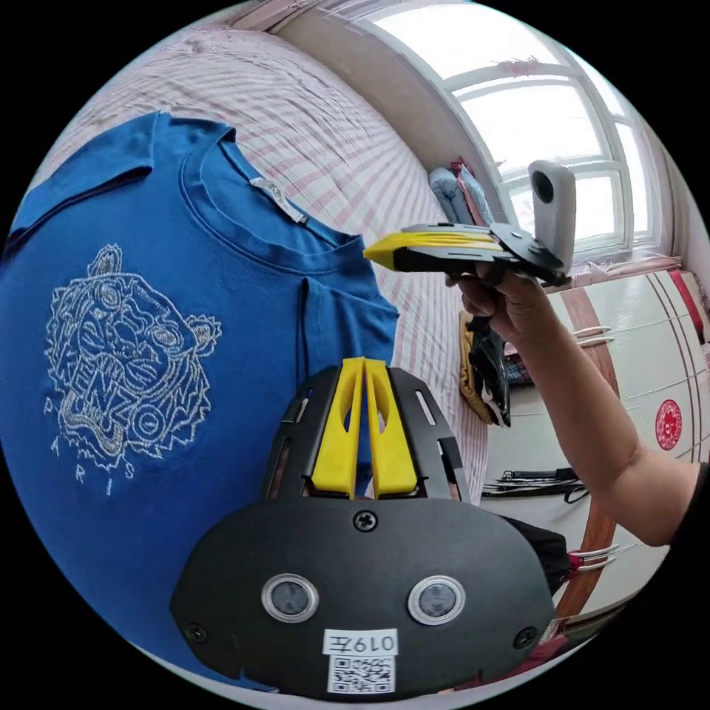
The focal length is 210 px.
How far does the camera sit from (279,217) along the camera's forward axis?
0.196 meters

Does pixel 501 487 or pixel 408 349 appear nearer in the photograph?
pixel 408 349

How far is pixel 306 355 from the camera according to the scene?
0.684 ft

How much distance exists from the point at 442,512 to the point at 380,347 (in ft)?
0.824

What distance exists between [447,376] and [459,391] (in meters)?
0.102

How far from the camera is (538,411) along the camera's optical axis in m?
1.143

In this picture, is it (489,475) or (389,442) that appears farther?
(489,475)

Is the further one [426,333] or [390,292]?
[426,333]

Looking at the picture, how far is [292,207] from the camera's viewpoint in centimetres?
20.8

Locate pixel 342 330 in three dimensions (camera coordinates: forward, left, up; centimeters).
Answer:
(24.4, 1.7, 3.5)

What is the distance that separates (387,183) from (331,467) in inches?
26.48

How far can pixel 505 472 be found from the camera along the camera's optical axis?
1.105 metres

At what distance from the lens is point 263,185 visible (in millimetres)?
175

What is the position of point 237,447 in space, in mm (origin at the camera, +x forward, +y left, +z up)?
(141, 95, -70)

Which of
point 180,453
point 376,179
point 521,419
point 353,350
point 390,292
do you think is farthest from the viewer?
point 521,419

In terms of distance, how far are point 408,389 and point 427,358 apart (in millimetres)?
361

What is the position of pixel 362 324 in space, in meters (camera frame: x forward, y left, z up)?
(0.271, -0.007, 0.047)

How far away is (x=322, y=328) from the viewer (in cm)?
22.2

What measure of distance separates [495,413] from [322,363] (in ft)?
2.161

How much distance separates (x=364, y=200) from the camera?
0.347m

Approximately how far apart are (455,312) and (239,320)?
0.684 metres

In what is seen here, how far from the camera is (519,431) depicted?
118.5 centimetres

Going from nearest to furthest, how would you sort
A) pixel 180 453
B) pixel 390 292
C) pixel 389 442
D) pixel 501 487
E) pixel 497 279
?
pixel 389 442 → pixel 180 453 → pixel 497 279 → pixel 390 292 → pixel 501 487
